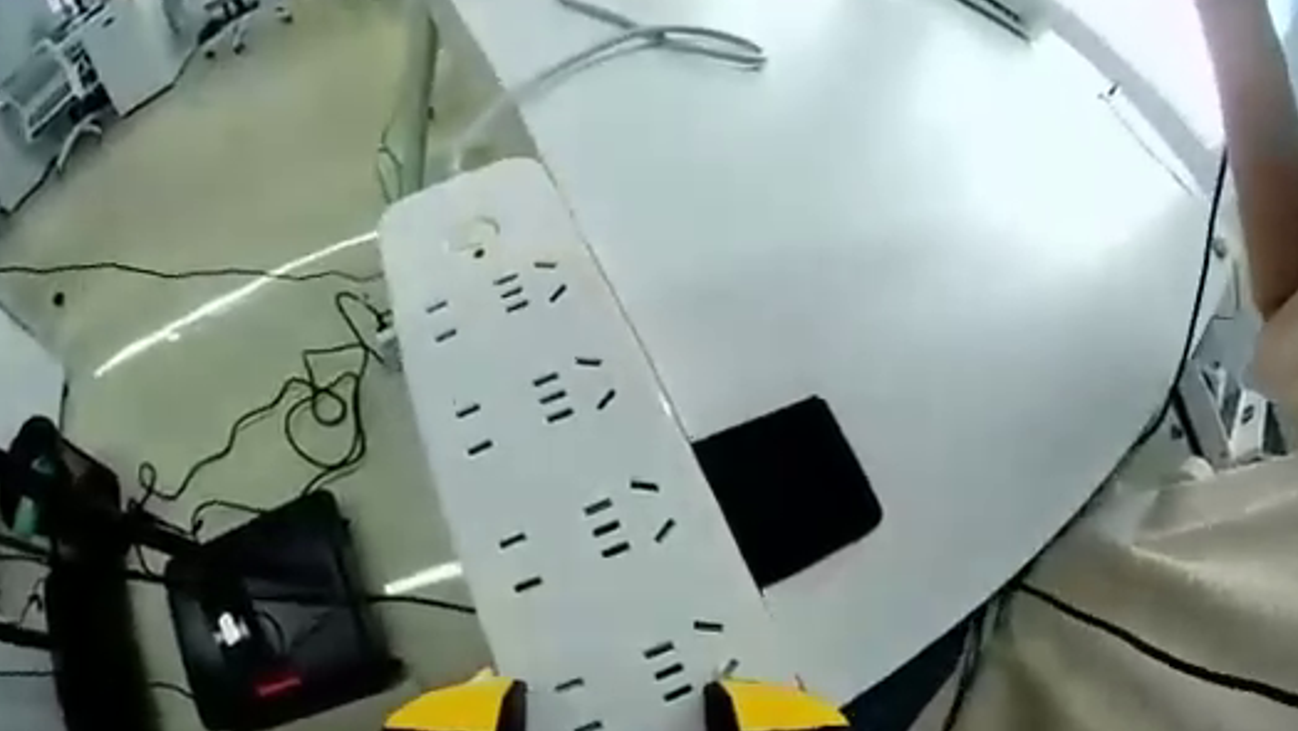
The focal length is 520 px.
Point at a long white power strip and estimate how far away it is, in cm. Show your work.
Pixel: (556, 477)
Edges: (451, 529), (682, 434)
Size in pixels = √((682 - 451)² + (529 - 434)²) = 250 px
Physical size ≈ 7.1 cm
Distance from the camera = focal length · physical size / size in pixels = 520 · 7.1 / 250 = 14.8 cm
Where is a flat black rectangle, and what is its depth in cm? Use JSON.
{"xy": [786, 484], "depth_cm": 15.8}
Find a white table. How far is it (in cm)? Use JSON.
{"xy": [897, 216], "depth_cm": 21.9}
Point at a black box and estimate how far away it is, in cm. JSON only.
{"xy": [266, 625], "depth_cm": 71.9}
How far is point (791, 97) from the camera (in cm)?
25.8
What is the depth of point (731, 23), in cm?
30.6
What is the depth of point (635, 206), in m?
0.203
